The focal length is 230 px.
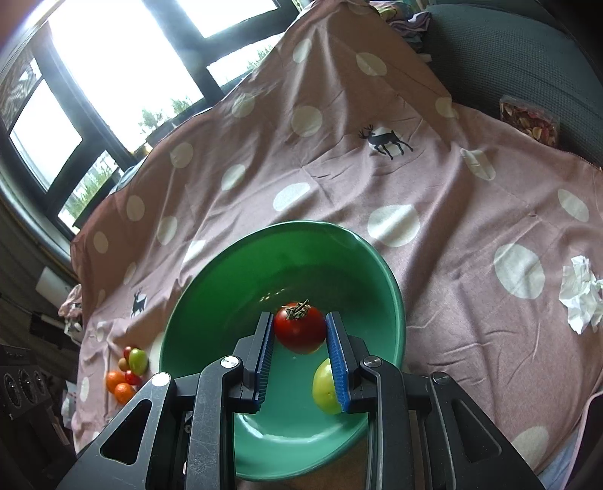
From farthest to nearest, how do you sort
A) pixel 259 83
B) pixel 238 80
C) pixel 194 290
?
pixel 238 80, pixel 259 83, pixel 194 290

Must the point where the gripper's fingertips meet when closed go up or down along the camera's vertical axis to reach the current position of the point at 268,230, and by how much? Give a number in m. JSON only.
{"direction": "up", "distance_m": 0.063}

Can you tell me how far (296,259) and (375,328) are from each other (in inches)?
4.16

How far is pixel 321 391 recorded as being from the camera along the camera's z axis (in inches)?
5.93

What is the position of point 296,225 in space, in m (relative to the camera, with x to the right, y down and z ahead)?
(-0.004, -0.029, 0.204)

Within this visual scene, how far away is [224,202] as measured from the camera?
17.63 inches

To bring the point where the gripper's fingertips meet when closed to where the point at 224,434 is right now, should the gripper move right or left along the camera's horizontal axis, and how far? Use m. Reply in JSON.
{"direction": "left", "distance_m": 0.022}

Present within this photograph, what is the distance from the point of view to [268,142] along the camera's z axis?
1.520 feet

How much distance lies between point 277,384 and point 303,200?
25.2 centimetres

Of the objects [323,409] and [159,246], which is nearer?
[323,409]

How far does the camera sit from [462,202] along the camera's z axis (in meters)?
0.234

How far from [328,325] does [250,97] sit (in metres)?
0.557

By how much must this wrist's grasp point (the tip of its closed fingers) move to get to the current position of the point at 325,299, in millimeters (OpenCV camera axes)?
(24, 4, 97)

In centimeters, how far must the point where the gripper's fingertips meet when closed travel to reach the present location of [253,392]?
6.3

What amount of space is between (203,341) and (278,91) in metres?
0.526

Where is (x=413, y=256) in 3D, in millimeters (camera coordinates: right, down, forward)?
(113, -2, 214)

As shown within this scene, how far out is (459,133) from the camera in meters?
0.308

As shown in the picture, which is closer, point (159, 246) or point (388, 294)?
point (388, 294)

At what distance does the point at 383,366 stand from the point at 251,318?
7.77 inches

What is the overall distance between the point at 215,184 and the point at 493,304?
21.09 inches

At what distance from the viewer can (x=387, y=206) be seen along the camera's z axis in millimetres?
280

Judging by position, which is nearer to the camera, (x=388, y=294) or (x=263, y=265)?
(x=388, y=294)

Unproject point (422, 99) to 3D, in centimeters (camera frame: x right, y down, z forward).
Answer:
(24.2, -31.7, 33.6)

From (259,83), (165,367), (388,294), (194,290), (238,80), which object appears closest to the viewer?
(388,294)

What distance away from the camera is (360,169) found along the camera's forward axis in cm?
35.5

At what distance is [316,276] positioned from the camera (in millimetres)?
236

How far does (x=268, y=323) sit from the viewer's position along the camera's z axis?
10.8cm
